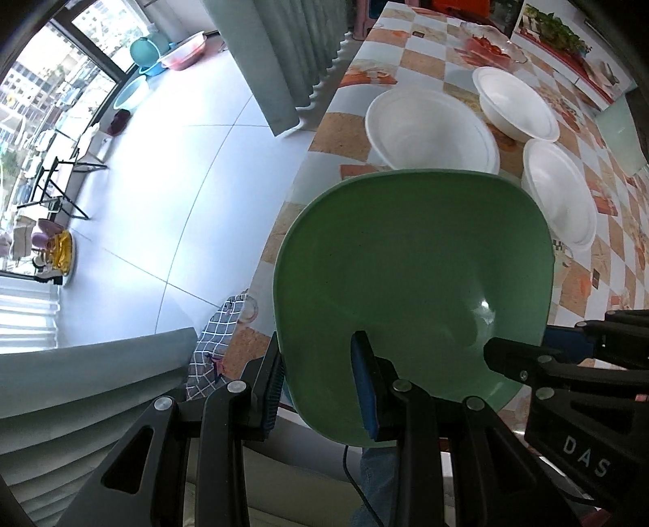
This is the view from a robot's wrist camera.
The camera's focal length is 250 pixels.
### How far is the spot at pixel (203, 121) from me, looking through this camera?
985 mm

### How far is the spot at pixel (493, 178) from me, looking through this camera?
81 mm

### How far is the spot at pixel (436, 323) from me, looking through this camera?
123 mm

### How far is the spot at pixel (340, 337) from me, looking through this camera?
119 mm

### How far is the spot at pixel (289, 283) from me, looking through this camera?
104 mm

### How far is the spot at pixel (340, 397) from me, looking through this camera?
118 mm

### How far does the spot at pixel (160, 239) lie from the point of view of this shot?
937 mm

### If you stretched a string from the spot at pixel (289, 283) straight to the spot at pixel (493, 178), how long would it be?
98 mm

